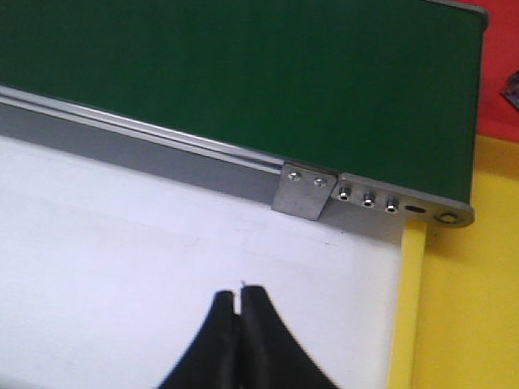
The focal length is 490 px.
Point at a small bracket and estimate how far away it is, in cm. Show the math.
Position in the image: (304, 189)
Edges: (279, 186), (327, 198)
Size in pixels = sqrt((327 - 279)^2 + (198 - 186)^2) = 49 px
Physical size ≈ 3.1 cm
Distance from the camera = focal length * physical size / size in pixels = 490 * 3.1 / 49 = 31.0 cm
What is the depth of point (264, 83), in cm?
31.6
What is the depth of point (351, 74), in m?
0.321
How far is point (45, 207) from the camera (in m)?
0.350
